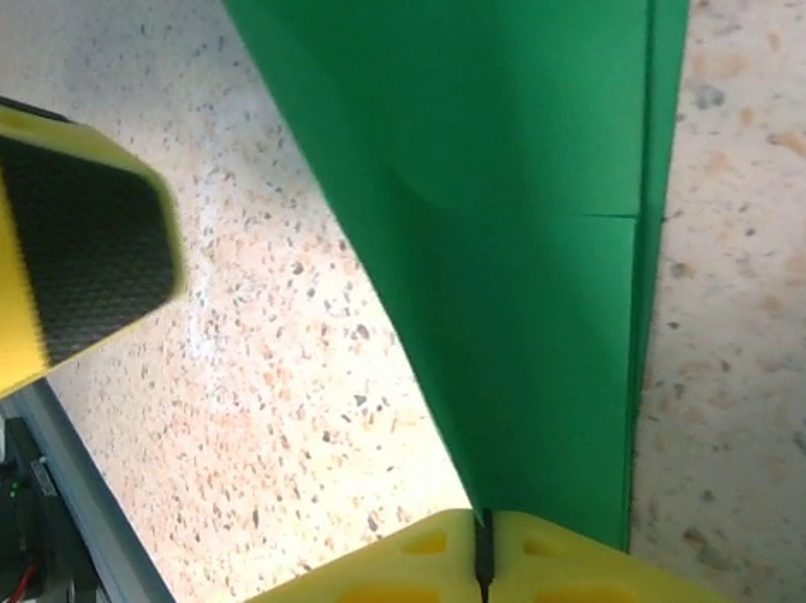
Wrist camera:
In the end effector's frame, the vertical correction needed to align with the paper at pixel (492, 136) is 1.9 inches up.
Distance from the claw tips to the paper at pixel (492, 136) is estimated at 2.4 inches.
